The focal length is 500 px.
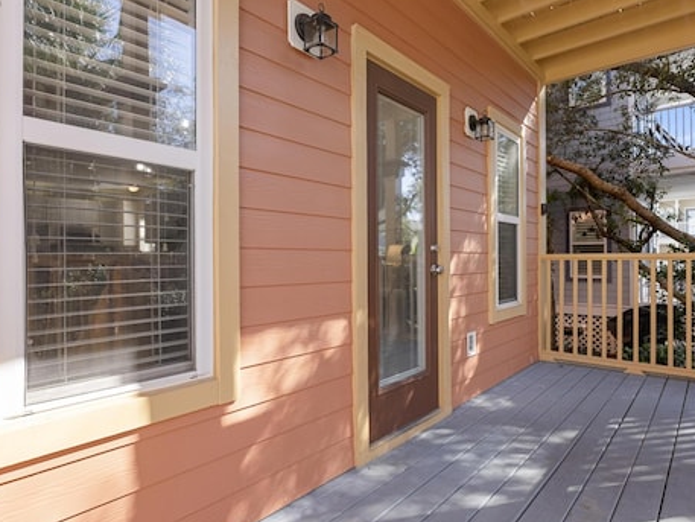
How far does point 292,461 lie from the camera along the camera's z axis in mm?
2067

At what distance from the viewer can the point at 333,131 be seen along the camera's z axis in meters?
2.30

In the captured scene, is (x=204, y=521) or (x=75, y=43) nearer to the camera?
(x=75, y=43)

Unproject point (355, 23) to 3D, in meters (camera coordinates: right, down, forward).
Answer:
(0.04, -1.15, 2.43)

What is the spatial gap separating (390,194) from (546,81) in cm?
300

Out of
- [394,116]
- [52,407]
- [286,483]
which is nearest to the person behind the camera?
[52,407]

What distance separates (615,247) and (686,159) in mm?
1678

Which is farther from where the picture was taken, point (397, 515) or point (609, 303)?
point (609, 303)

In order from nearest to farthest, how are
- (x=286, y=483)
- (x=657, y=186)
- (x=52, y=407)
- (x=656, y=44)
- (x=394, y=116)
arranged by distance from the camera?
(x=52, y=407) → (x=286, y=483) → (x=394, y=116) → (x=656, y=44) → (x=657, y=186)

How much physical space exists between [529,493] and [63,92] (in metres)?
2.21

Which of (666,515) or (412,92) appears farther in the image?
(412,92)

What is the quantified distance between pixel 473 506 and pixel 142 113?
1875 mm

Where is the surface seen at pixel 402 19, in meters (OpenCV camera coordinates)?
(0.31, -1.36, 2.80)

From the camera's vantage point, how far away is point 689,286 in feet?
12.8

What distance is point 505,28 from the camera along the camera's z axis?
4.01 metres

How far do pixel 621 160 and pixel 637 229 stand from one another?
1.50 metres

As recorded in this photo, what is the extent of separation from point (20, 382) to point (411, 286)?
1984mm

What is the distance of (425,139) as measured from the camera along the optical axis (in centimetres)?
301

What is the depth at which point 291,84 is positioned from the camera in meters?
2.07

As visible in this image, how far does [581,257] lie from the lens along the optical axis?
445 centimetres

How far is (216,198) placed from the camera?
5.72 feet

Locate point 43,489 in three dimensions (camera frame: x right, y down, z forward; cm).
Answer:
(-79, 59, 136)

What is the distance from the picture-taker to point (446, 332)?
3.13 m
